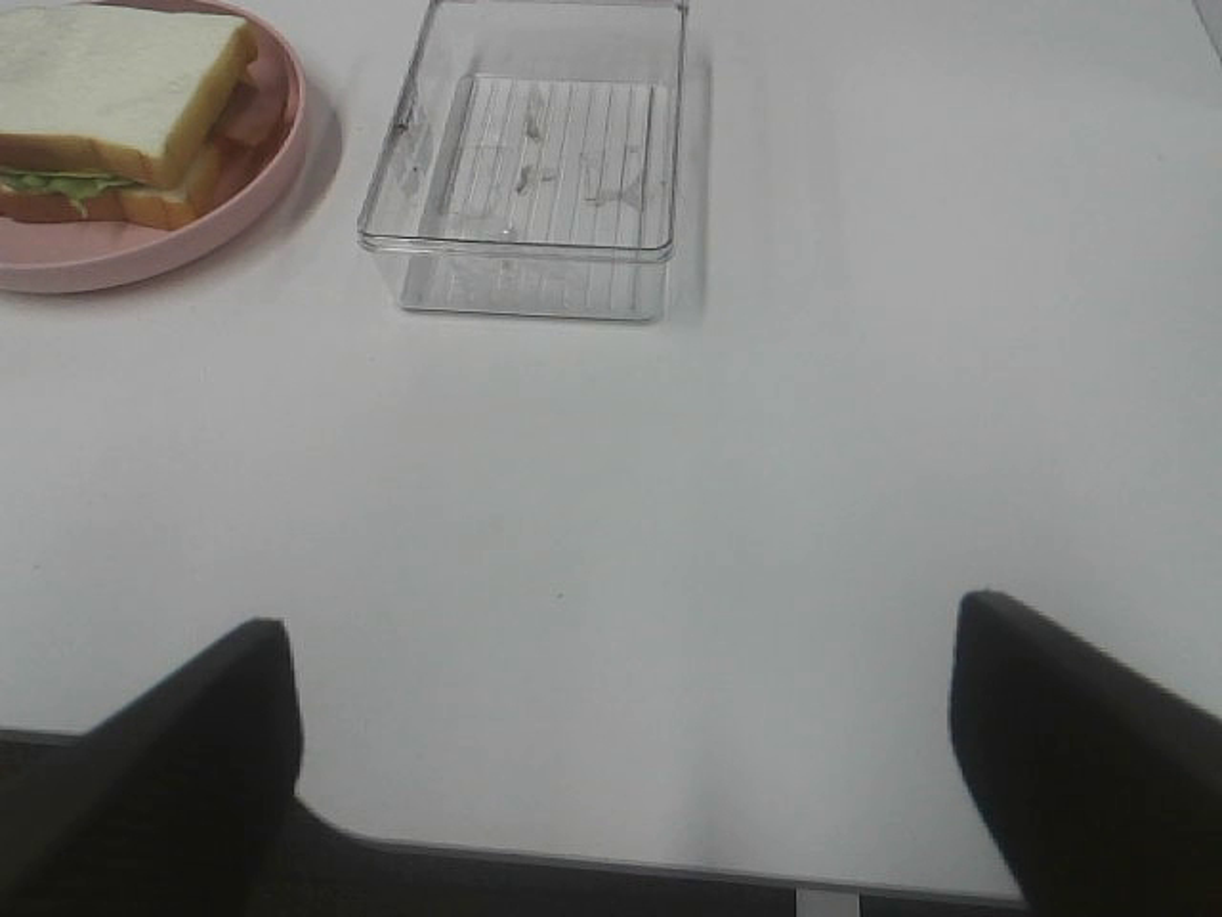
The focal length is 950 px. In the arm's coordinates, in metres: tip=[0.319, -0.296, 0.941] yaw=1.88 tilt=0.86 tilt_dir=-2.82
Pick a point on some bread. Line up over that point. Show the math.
Bread: pixel (117, 90)
Where the gripper would land: (604, 837)
Error right in the image ≈ -0.227 m
Error up in the image ≈ 0.320 m
Image right, in the arm's axes = (cos(yaw), sin(yaw)) = (cos(1.88), sin(1.88)) = (-0.304, 0.953)
Image up, in the arm's axes = (-sin(yaw), cos(yaw)) = (-0.953, -0.304)
Move = error right · image right + error up · image up = -0.227 · (-0.304, 0.953) + 0.320 · (-0.953, -0.304) = (-0.236, -0.314) m
New position = tip + move = (0.319, -0.296) + (-0.236, -0.314) = (0.083, -0.610) m
Length of the move = √((-0.236)² + (-0.314)²) = 0.393 m
Lined up already (within 0.02 m)? 0.393 ≥ 0.02, so no
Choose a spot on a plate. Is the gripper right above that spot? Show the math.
Plate: pixel (44, 256)
Where the gripper would land: (604, 837)
Error right in the image ≈ -0.256 m
Error up in the image ≈ 0.249 m
Image right, in the arm's axes = (cos(yaw), sin(yaw)) = (cos(1.88), sin(1.88)) = (-0.304, 0.953)
Image up, in the arm's axes = (-sin(yaw), cos(yaw)) = (-0.953, -0.304)
Move = error right · image right + error up · image up = -0.256 · (-0.304, 0.953) + 0.249 · (-0.953, -0.304) = (-0.159, -0.320) m
New position = tip + move = (0.319, -0.296) + (-0.159, -0.320) = (0.160, -0.616) m
Length of the move = √((-0.159)² + (-0.320)²) = 0.357 m
Lined up (within 0.02 m)? 0.357 ≥ 0.02, so no
